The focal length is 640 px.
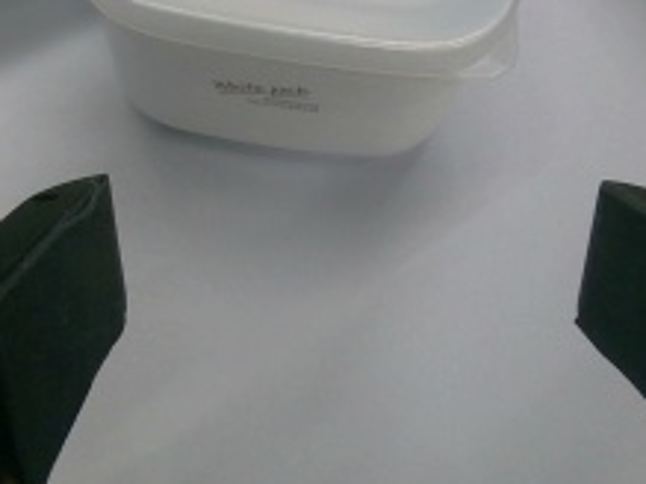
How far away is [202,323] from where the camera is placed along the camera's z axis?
181mm

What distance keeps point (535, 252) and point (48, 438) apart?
0.161 m

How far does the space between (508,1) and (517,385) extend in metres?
0.105

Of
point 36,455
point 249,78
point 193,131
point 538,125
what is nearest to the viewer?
point 36,455

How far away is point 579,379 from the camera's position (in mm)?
189

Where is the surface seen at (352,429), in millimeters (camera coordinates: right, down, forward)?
(8, 51, 175)

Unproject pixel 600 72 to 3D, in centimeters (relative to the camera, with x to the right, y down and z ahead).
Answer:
(10.1, -6.2, 23.5)

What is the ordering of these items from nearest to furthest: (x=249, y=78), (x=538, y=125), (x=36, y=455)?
(x=36, y=455) → (x=249, y=78) → (x=538, y=125)

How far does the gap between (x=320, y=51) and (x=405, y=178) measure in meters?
0.069

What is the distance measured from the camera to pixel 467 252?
0.200 meters

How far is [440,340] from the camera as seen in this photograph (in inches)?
7.42

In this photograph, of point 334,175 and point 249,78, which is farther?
point 334,175

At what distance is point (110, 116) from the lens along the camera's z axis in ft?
0.662

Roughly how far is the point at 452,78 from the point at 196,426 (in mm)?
111

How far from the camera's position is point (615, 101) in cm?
23.1

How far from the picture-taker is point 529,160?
21.6 centimetres

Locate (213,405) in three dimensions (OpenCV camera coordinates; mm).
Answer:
(-30, 44, 173)

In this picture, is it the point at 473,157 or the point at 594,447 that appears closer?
the point at 594,447

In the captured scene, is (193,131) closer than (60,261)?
No

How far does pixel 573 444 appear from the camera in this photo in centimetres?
18.2

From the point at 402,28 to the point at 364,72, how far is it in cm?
1.4

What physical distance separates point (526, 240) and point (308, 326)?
7.6cm

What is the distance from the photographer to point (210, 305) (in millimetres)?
183
